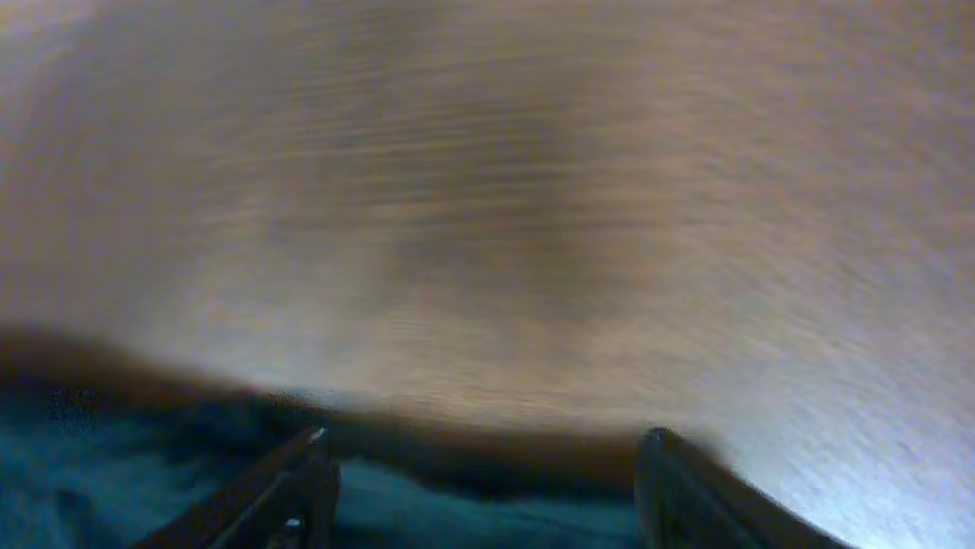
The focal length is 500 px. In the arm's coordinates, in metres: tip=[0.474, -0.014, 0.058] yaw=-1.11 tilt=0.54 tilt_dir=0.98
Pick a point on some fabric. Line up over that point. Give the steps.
Fabric: at (107, 471)
Where the gripper would land: (541, 389)
Gap right in the picture ~ -0.191 m
Gap up in the picture ~ -0.048 m
Picture right, in the arm's axes = (cos(yaw), sin(yaw)) = (cos(-1.11), sin(-1.11)) = (0.445, -0.896)
Picture up, in the arm's axes = (-sin(yaw), cos(yaw)) = (0.896, 0.445)
Move = gap right * picture right + gap up * picture up = -0.191 * (0.445, -0.896) + (-0.048) * (0.896, 0.445) = (-0.128, 0.150) m
Target = tip + move = (0.474, -0.014) + (-0.128, 0.150) = (0.346, 0.136) m
Length of the move = sqrt((-0.128)**2 + 0.150**2) = 0.197 m
Lined up already (within 0.02 m)? 0.197 >= 0.02, so no
